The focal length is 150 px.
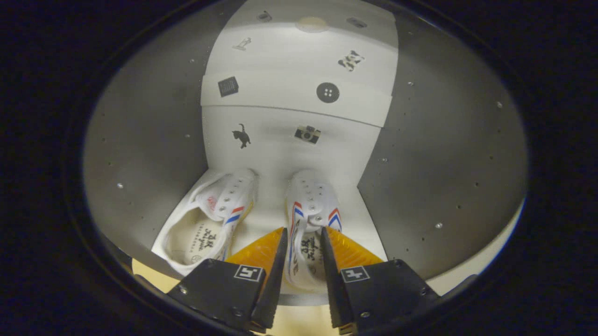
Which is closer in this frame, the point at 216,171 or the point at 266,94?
the point at 266,94

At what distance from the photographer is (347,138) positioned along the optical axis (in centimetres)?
25.8

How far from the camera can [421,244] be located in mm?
116

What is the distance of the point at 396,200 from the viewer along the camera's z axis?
7.38 inches

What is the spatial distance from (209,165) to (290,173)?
18.4 cm

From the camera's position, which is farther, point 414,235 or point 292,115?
point 292,115

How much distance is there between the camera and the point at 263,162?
28.6 cm

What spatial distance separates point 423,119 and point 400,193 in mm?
122

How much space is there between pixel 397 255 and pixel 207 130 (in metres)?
0.40

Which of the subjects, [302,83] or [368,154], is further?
[368,154]

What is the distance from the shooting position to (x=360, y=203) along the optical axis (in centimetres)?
27.4

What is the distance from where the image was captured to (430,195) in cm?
12.5

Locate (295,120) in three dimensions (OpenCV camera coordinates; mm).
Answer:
(-13, -103, 239)

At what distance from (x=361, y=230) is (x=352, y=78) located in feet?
0.93

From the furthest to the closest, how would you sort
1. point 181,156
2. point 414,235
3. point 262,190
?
1. point 262,190
2. point 181,156
3. point 414,235

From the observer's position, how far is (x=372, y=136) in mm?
255

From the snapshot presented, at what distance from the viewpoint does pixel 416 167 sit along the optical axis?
0.15 m

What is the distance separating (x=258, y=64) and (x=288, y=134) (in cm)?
15.7

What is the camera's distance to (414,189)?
0.506 feet

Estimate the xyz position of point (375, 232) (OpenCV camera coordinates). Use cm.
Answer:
(11.6, 10.7, 21.1)

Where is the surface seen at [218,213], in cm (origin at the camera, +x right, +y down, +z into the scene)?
(-9.9, 5.3, 15.3)

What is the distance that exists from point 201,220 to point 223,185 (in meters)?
0.07

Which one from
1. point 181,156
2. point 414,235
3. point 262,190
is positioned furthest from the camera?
point 262,190
